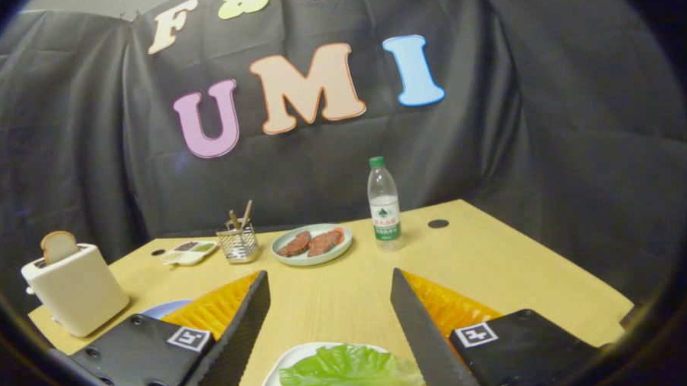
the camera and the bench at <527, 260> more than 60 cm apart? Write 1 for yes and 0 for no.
0
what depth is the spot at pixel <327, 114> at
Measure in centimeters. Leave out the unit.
83
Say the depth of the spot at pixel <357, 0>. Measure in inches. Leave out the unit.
28
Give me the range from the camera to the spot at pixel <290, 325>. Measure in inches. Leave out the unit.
13
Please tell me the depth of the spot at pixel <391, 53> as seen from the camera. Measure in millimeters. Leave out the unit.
765
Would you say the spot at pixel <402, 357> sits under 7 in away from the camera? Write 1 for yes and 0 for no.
0
